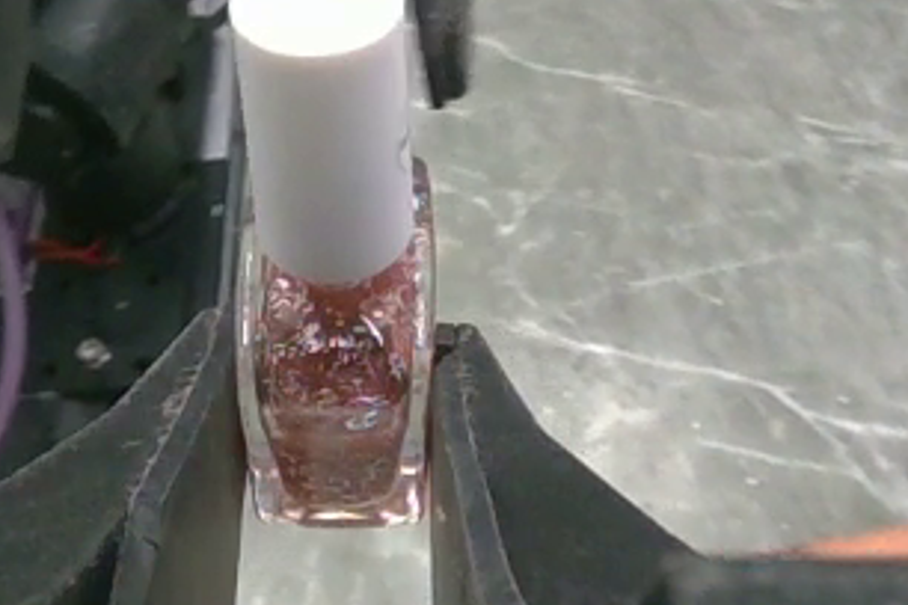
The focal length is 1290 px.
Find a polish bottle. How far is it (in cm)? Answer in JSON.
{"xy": [336, 318], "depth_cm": 12.9}
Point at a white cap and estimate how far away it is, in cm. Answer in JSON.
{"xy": [318, 22], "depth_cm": 11.1}
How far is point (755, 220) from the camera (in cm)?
54.6
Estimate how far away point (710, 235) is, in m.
0.545
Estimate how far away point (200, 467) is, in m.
0.106
